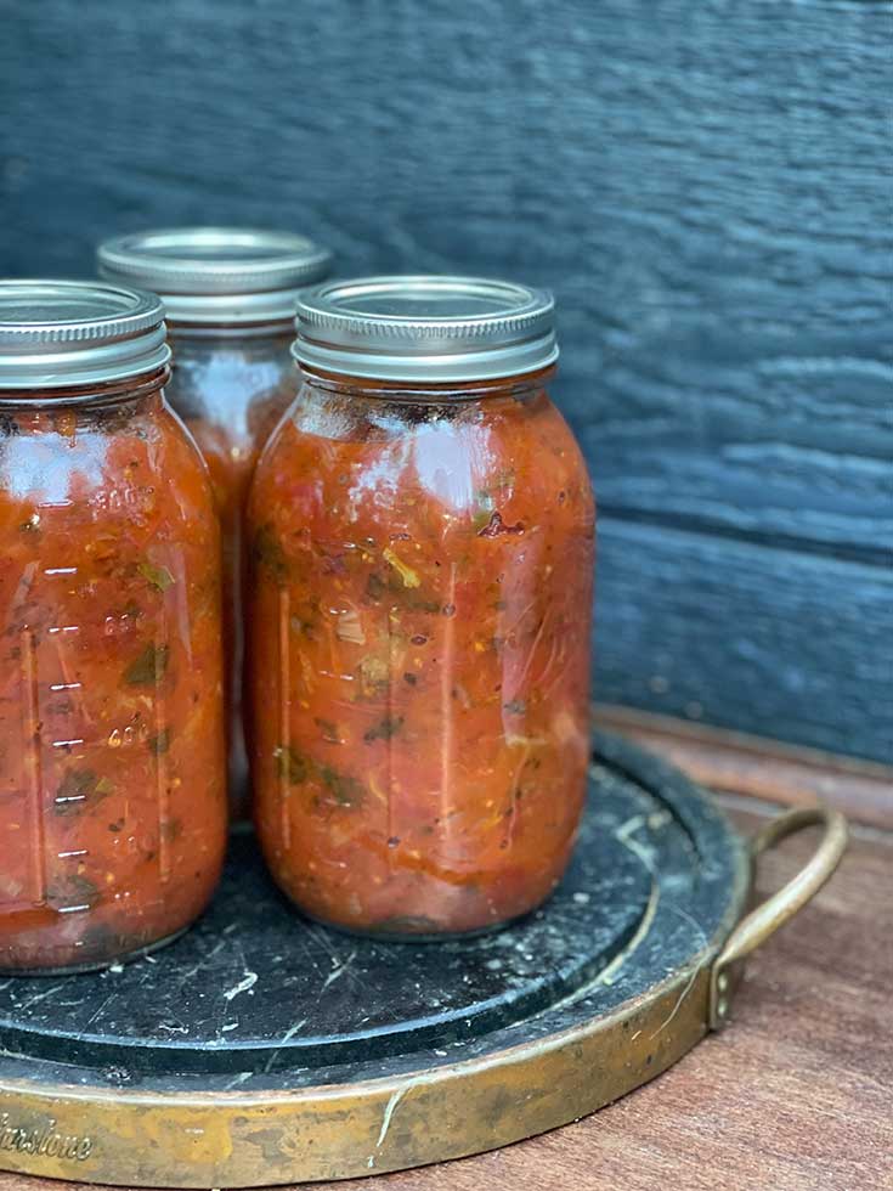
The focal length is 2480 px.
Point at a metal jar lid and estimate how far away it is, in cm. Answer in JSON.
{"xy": [425, 329], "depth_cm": 65.1}
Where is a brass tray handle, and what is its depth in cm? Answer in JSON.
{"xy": [783, 898], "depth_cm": 70.1}
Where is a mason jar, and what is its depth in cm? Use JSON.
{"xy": [419, 613], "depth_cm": 66.9}
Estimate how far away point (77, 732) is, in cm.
66.0
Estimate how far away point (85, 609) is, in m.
0.649
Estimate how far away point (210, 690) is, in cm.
69.1
